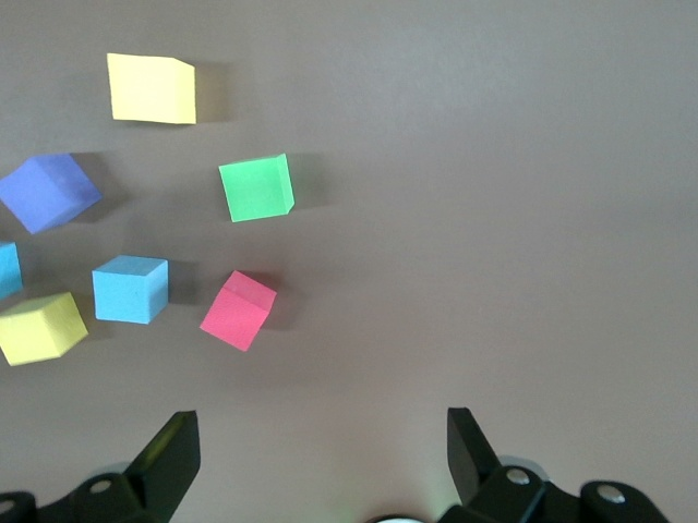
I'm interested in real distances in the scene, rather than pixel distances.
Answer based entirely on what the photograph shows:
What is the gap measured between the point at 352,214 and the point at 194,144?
19.8 cm

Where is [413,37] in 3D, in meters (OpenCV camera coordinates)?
(0.066, -0.241, 0.447)

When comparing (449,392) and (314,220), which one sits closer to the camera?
(314,220)

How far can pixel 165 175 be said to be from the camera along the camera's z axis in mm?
492

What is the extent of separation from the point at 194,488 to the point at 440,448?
376 mm

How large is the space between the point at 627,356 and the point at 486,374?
0.193 m

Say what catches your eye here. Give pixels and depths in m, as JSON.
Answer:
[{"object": "red block", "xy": [238, 311], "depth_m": 0.479}, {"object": "green cube", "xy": [256, 186], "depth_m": 0.438}]

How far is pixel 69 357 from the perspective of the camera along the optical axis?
56.6cm

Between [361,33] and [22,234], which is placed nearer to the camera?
[361,33]

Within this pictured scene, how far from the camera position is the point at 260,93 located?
46.4 cm

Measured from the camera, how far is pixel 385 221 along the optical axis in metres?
0.510

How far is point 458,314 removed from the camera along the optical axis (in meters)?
0.549

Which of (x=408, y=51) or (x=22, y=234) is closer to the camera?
(x=408, y=51)

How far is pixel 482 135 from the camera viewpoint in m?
0.479

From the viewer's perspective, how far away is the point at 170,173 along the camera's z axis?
1.611 ft

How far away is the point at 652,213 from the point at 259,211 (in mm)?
468

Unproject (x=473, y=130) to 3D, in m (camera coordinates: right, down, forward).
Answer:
(0.139, -0.151, 0.477)

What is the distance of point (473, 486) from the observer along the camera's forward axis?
0.119 meters
